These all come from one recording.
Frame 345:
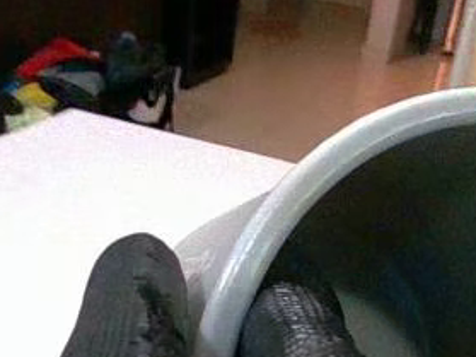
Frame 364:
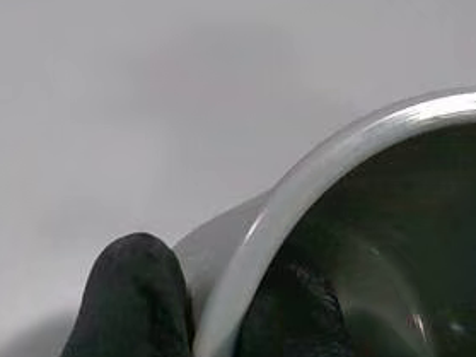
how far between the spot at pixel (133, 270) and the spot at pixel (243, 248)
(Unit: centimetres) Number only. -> 1.2
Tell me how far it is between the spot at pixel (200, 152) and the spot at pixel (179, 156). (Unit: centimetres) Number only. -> 0.7
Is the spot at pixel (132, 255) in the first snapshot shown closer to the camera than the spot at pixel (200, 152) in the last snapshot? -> Yes
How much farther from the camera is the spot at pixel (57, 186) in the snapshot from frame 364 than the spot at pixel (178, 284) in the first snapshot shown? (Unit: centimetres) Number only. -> 10.8
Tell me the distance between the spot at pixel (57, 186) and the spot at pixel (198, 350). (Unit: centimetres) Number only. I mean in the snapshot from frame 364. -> 12.3
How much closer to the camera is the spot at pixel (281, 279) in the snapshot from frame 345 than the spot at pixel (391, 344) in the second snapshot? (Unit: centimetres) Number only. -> 7.9
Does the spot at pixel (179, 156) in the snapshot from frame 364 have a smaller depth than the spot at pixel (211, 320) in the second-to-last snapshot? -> No
